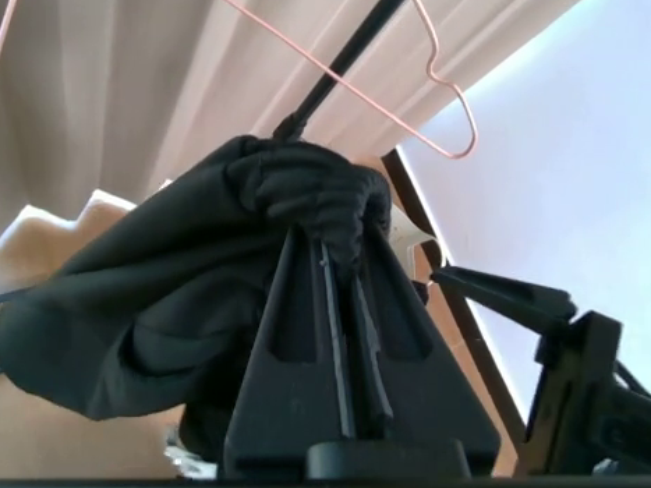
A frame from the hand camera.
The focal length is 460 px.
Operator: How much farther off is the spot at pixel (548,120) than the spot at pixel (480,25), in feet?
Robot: 0.9 ft
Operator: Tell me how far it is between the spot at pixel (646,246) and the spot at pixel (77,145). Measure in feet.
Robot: 4.8 ft
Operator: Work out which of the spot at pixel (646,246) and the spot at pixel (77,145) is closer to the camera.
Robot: the spot at pixel (77,145)
